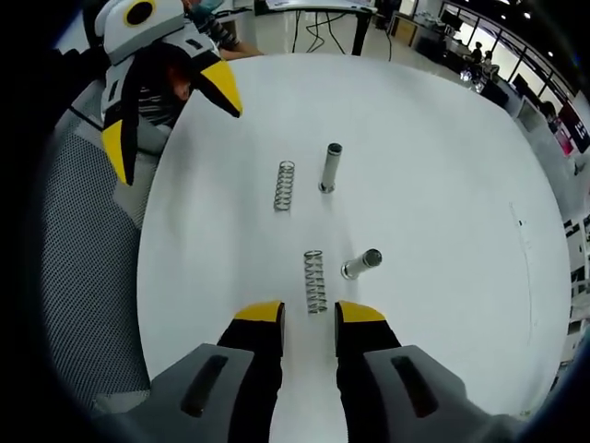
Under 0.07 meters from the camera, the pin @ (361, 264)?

No

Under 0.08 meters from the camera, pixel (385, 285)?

No

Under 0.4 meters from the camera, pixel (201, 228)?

Yes

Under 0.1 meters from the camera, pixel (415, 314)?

No

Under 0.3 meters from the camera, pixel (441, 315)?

Yes

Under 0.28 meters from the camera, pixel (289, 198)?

Yes

